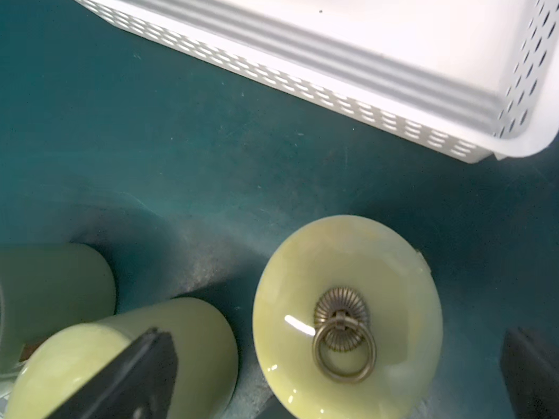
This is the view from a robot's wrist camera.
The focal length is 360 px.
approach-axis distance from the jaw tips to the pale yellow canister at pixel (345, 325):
3.5 cm
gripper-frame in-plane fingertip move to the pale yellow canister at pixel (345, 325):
0.5 cm to the right, 2.9 cm down
